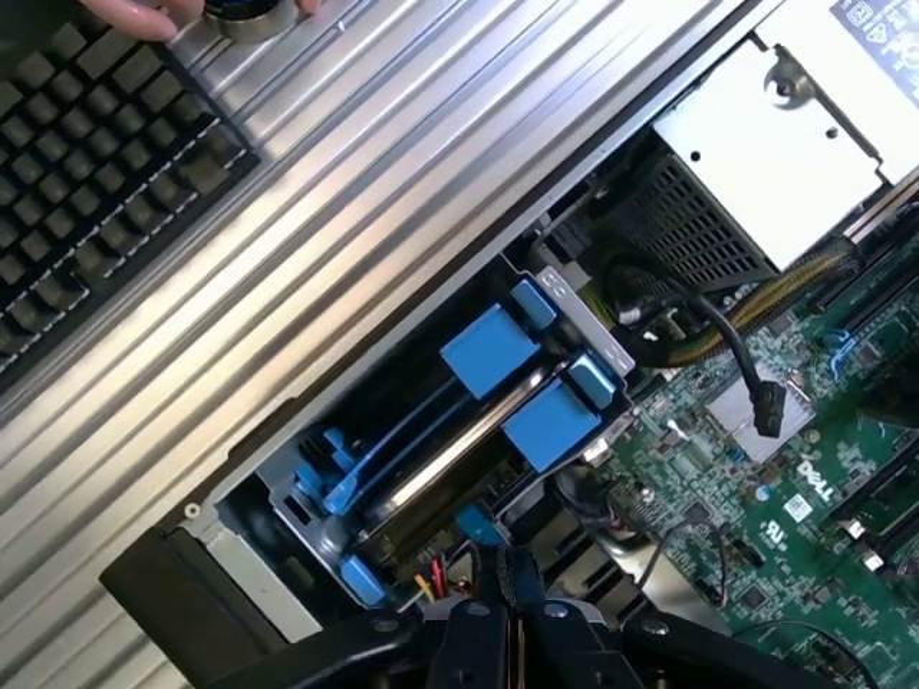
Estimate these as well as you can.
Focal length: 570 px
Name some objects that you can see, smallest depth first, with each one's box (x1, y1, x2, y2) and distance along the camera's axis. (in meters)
black cable connector: [751, 380, 787, 438]; 0.242 m
black keyboard: [0, 20, 257, 392]; 0.314 m
green motherboard: [597, 296, 919, 689]; 0.323 m

